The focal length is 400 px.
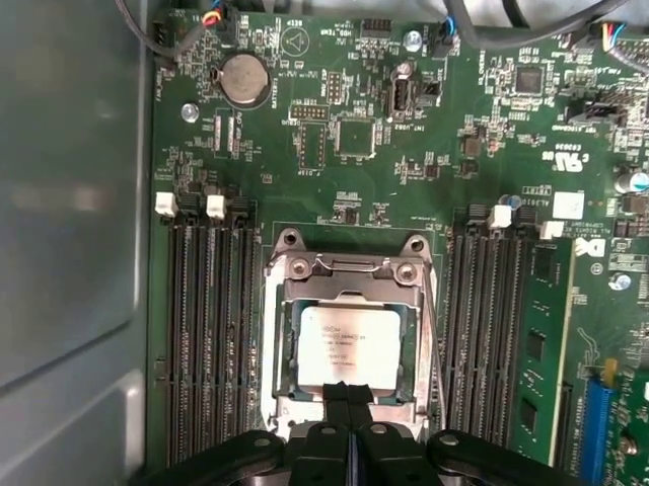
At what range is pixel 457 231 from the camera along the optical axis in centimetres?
17.9

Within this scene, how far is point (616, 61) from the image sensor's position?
0.176 m

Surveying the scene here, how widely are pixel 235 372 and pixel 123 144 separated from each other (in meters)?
0.110

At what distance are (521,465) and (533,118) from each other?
0.145m

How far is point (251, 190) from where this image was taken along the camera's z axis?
18.0cm

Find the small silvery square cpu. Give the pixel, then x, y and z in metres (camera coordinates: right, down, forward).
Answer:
(347,343), at (0.010, 0.042, 0.177)

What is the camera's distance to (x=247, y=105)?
0.575ft

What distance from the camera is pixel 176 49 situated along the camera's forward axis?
0.526 feet

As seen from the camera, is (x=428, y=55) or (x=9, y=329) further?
(x=428, y=55)

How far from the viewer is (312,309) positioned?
0.578ft

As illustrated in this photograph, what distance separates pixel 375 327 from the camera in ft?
0.580

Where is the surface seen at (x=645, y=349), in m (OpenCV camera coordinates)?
(0.150, 0.048, 0.185)

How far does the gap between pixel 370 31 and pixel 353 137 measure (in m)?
0.046

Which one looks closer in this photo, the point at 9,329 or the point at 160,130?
the point at 9,329

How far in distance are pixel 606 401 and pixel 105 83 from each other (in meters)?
0.245

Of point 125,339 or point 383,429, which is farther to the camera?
point 125,339

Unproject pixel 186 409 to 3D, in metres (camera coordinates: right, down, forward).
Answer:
(-0.065, 0.076, 0.187)

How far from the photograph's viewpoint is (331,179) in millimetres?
180
